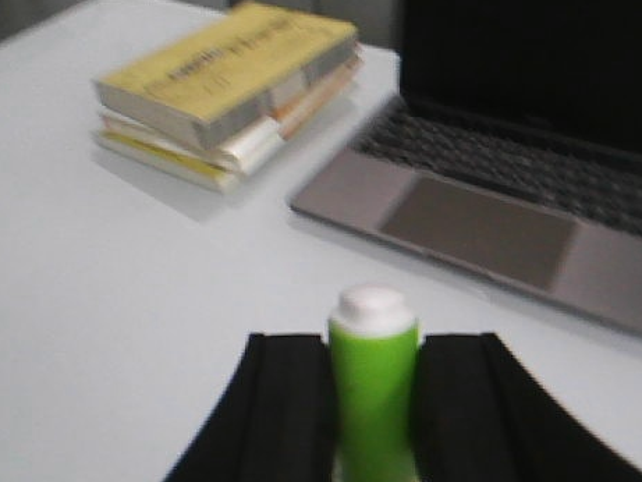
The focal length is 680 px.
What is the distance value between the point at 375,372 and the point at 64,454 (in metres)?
0.355

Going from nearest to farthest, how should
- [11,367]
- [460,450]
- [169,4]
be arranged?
[460,450] < [11,367] < [169,4]

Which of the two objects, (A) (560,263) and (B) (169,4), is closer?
(A) (560,263)

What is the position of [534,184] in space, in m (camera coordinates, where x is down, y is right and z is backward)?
(-0.047, 0.177, -0.561)

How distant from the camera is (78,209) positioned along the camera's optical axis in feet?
1.933

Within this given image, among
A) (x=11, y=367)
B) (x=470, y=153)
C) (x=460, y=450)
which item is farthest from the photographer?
(x=470, y=153)

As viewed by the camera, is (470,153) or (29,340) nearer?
(29,340)

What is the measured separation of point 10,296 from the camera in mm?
515

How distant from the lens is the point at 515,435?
8.9cm

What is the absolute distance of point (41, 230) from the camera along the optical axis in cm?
57.1

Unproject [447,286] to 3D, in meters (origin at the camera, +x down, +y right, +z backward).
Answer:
(0.033, 0.091, -0.492)

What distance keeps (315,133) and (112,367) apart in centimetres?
29.9

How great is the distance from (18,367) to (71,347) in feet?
0.107

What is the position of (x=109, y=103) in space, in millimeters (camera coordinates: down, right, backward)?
(-124, -191, -629)

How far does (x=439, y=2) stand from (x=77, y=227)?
1.231ft

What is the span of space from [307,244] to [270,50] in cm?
21.2

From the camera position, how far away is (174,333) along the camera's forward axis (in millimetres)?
477

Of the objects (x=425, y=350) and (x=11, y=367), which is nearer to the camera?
(x=425, y=350)

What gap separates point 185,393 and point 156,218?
0.184 meters

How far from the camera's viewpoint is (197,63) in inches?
25.01

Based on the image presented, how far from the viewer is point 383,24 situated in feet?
3.472

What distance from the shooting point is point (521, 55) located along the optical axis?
1.985ft

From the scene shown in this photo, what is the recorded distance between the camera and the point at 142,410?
43.2 cm
